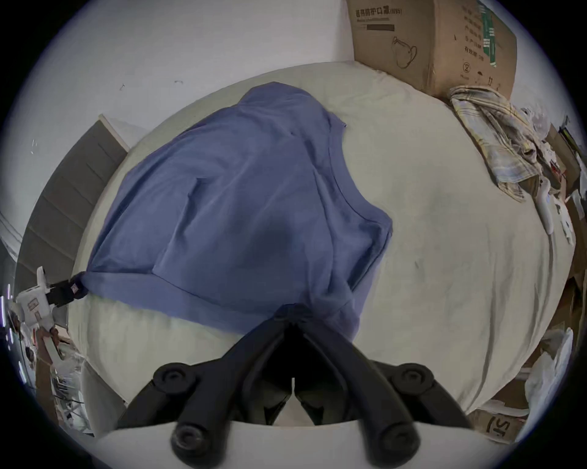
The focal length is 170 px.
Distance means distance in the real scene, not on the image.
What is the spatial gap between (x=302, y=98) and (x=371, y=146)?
7.86 inches

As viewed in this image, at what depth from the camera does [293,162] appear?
0.20 m

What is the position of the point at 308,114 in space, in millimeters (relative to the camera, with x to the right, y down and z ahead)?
(26, -202, 245)

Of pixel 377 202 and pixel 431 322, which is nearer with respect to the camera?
pixel 431 322

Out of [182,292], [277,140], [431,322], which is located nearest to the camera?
[431,322]

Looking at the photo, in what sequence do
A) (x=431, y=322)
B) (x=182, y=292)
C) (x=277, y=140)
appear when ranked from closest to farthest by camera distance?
(x=431, y=322), (x=182, y=292), (x=277, y=140)

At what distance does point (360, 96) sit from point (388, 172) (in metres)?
0.25

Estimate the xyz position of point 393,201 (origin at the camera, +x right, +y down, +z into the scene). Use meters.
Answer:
(0.099, -0.033, 0.151)

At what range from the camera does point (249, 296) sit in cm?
13.6

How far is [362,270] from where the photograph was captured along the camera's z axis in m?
0.13

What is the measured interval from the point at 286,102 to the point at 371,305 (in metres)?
0.37

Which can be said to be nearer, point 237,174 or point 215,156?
point 237,174

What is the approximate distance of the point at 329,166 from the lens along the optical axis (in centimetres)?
18.6

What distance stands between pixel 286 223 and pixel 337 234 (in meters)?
0.05

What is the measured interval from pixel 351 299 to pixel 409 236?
3.01 inches

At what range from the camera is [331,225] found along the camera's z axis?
0.491 ft

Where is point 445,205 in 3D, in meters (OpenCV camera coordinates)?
(0.162, -0.031, 0.137)

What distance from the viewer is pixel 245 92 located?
1.451 ft

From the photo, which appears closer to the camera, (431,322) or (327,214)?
(431,322)

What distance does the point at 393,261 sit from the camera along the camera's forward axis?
125 millimetres

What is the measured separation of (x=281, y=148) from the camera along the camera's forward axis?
21.2cm

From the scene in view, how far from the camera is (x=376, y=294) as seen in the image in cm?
11.6

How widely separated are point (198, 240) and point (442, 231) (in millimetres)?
252
